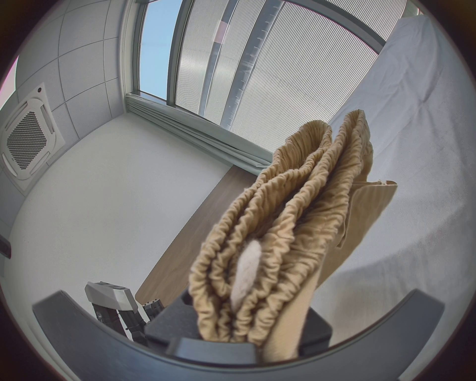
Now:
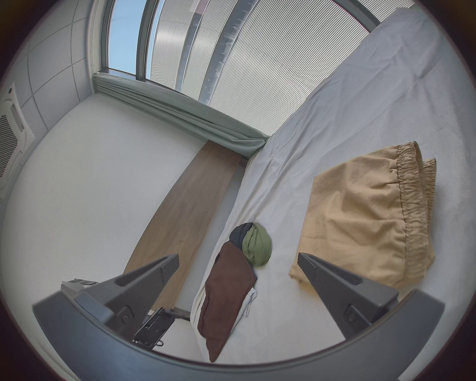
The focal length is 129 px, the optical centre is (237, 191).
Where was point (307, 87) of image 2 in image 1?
[323, 113]
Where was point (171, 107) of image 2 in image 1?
[197, 132]
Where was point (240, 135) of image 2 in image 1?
[261, 158]
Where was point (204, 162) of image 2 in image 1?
[229, 185]
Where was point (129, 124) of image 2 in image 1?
[157, 145]
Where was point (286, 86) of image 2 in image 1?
[303, 111]
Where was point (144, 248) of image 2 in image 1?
[167, 262]
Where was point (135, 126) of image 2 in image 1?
[162, 148]
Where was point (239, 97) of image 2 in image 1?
[260, 124]
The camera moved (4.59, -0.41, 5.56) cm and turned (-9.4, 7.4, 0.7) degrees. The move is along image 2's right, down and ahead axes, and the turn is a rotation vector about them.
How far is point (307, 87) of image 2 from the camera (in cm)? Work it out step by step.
Match in image 1: (323, 113)
Lens distortion: too large to triangulate
Depth ≈ 70.6 cm
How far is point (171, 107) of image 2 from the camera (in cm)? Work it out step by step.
Match in image 1: (197, 132)
Lens distortion: too large to triangulate
Depth ≈ 102.7 cm
